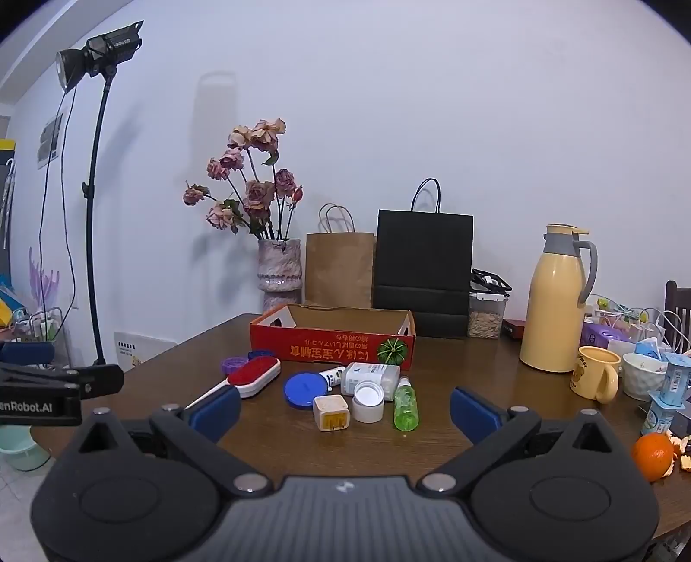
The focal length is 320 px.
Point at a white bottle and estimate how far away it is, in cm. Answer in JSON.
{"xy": [369, 375], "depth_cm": 48.0}
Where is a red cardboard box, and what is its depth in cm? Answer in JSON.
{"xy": [333, 348], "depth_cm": 61.2}
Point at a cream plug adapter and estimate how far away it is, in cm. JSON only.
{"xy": [331, 413], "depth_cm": 39.1}
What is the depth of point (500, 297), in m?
0.774
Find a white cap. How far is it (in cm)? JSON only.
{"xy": [368, 403], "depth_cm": 41.9}
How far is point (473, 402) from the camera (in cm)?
11.2
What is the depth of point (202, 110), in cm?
93.0
